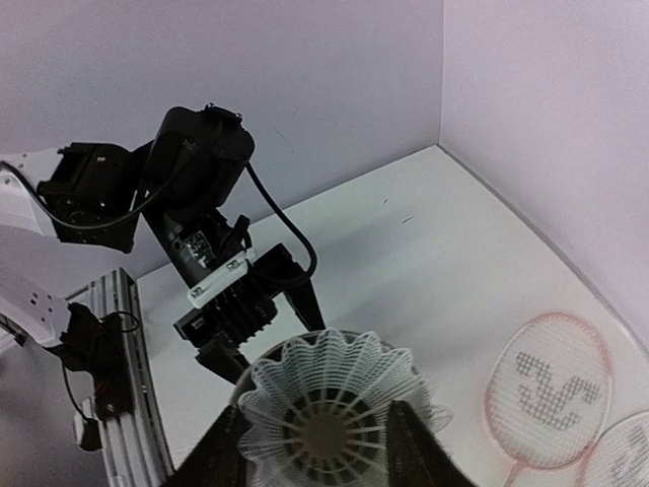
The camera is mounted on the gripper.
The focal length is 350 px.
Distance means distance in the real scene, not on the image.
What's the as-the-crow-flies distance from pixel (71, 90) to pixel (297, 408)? 511mm
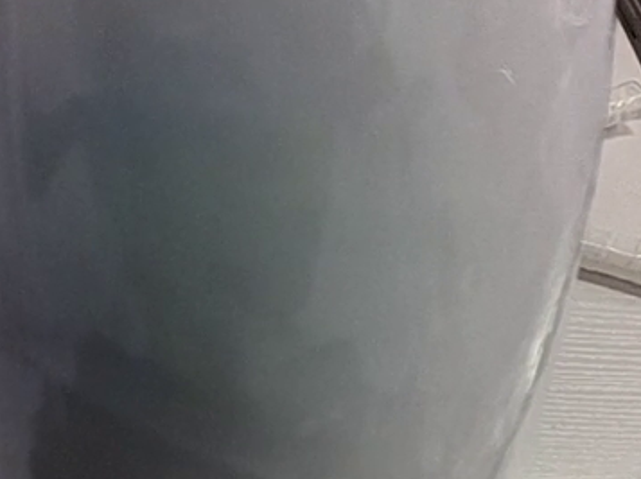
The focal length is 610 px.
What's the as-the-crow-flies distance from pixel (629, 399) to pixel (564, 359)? 45mm
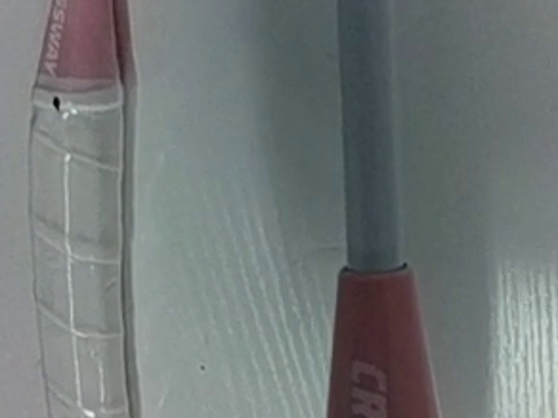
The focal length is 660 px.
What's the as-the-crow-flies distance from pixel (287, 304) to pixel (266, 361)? 20mm
